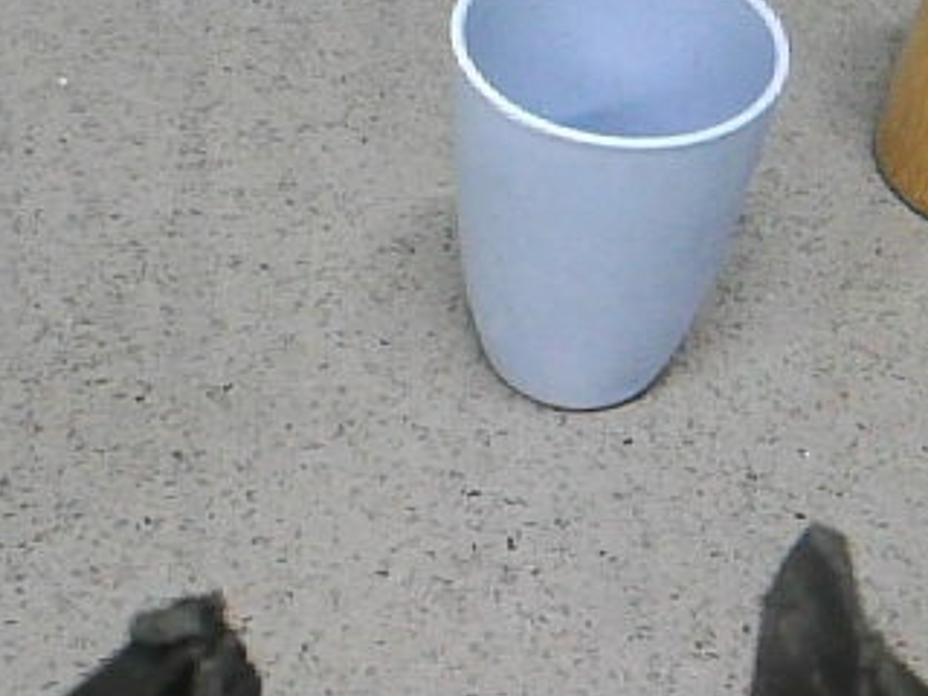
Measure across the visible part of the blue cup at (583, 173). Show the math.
Real size ≈ 6.8 cm
Opposite edges: (460, 179), (752, 167)
Size in the image = √((752 − 460)² + (179 − 167)²) = 292 px
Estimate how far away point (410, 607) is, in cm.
34.6
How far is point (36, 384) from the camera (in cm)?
38.4
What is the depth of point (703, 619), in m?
0.35
